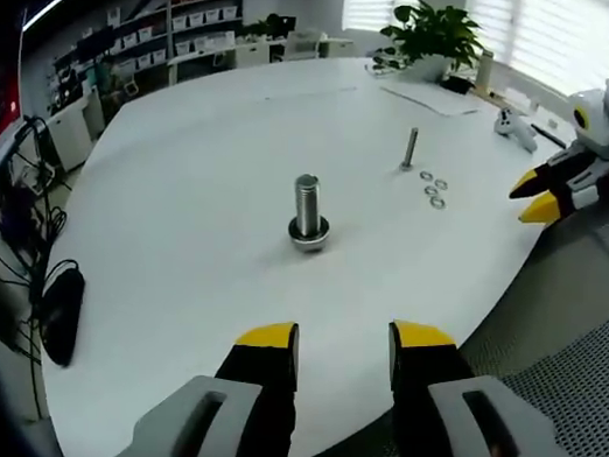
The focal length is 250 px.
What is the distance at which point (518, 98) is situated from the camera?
2.856 feet

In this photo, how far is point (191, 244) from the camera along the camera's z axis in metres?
0.23

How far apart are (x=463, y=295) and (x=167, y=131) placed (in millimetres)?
578

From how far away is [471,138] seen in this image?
1.312 feet

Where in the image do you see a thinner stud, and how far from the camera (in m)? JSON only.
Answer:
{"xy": [410, 148], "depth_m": 0.287}

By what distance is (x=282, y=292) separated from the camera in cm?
19.5

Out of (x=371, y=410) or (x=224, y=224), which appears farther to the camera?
(x=224, y=224)

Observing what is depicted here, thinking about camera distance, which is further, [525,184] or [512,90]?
[512,90]

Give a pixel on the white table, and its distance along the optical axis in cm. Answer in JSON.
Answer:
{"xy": [186, 188], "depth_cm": 29.7}

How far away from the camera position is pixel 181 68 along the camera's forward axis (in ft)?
11.34

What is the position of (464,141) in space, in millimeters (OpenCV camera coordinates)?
(308, -169, 385)

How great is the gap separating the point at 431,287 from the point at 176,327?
0.22 meters

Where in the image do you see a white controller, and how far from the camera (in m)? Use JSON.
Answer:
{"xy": [515, 126], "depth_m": 0.395}

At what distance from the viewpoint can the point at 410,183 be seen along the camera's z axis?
11.33 inches

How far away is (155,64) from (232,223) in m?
5.55

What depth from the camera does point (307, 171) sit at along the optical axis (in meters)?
0.31

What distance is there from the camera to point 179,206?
273mm

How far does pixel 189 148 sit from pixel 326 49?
10.164ft

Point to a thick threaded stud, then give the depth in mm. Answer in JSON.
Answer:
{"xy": [307, 212], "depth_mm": 195}

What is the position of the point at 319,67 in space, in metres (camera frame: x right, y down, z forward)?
(0.038, -0.653, 0.850)

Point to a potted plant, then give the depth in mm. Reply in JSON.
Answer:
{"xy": [433, 30], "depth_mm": 616}

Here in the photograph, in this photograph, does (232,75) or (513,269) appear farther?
(232,75)
